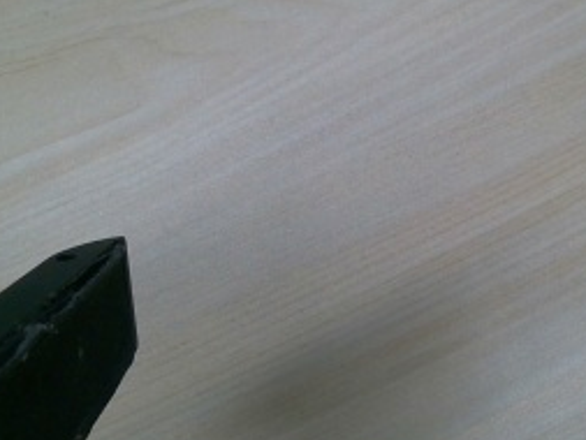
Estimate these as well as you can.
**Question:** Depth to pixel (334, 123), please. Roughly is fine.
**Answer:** 16 cm.

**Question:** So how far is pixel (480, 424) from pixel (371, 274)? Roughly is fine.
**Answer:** 5 cm.

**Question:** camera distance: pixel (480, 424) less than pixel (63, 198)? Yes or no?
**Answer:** Yes.

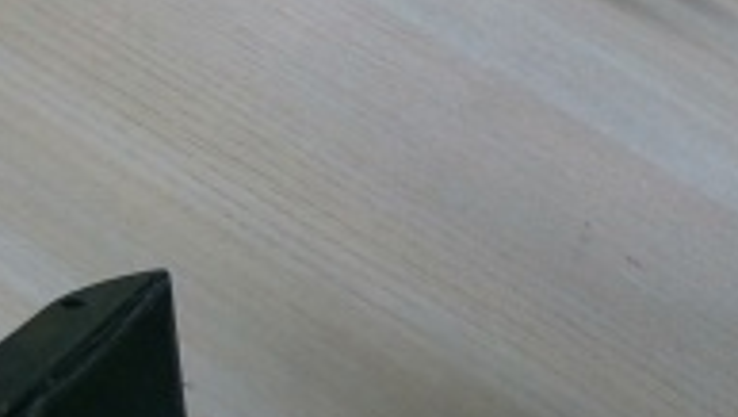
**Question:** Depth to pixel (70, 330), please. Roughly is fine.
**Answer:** 8 cm.

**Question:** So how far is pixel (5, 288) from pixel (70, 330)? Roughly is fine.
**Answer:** 9 cm.

